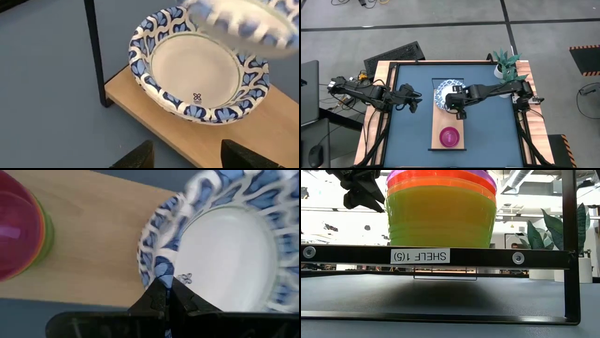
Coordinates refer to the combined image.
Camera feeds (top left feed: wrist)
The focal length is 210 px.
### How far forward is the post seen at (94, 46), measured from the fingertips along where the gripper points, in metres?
0.130 m

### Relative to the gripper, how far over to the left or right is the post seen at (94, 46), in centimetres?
left 8.7 cm

